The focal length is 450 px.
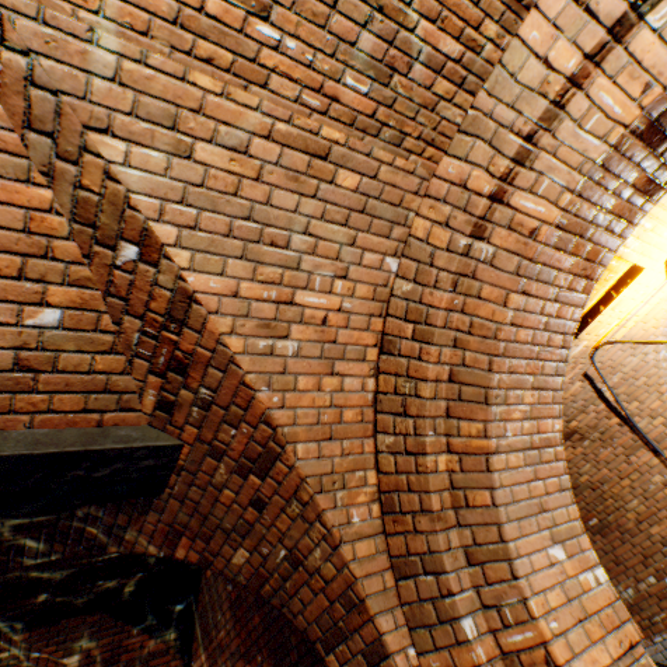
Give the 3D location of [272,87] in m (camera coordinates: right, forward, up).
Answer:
(-0.26, 1.97, 1.05)

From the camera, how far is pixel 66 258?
2007mm

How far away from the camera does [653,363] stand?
5.12 meters

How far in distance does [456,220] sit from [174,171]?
1.36 m

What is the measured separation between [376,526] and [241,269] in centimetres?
162

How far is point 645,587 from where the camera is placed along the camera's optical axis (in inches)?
229

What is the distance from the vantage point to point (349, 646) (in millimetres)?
2449

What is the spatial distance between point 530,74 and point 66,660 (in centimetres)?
649

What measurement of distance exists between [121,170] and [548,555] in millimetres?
2642

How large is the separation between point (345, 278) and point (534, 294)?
1.01m

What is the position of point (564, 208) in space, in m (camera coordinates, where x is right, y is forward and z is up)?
(1.05, 2.04, 0.57)

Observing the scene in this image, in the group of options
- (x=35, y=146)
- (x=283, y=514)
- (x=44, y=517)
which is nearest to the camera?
(x=35, y=146)

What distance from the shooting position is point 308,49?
1924 millimetres

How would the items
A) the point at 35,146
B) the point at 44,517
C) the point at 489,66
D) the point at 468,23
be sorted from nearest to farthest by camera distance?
1. the point at 35,146
2. the point at 468,23
3. the point at 489,66
4. the point at 44,517

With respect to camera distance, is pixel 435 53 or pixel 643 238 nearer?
pixel 435 53

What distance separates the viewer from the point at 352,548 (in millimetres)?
2416

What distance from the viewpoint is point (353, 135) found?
2.25 metres

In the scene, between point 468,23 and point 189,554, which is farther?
point 189,554

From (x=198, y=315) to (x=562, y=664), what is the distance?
7.33 ft

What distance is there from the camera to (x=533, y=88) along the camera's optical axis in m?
2.02

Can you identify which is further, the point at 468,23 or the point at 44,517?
the point at 44,517

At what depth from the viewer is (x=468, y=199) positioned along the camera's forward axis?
89.1 inches

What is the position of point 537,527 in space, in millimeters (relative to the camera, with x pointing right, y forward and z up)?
(1050, 2241, -999)
